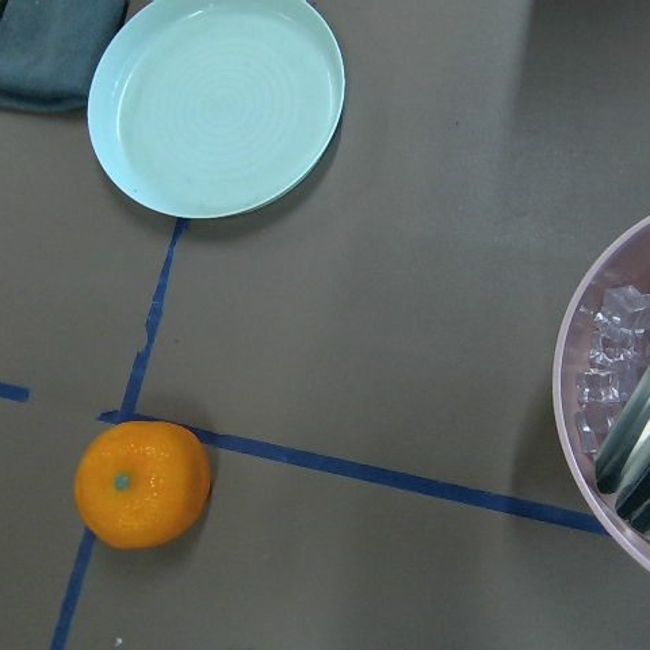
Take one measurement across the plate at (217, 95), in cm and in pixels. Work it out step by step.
Physical size ≈ 18.2 cm
Edges: (88, 109), (340, 109)
Apparent size = 340 - 88 = 252 px
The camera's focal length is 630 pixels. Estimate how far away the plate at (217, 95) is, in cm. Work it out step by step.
Distance from the camera = focal length × physical size / apparent size = 630 × 18.2 / 252 = 45.5 cm
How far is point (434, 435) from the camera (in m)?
0.390
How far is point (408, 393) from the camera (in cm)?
39.8
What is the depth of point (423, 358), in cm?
40.2
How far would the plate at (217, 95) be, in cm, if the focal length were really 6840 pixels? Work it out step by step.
Distance from the camera = focal length × physical size / apparent size = 6840 × 18.2 / 252 = 494.0 cm
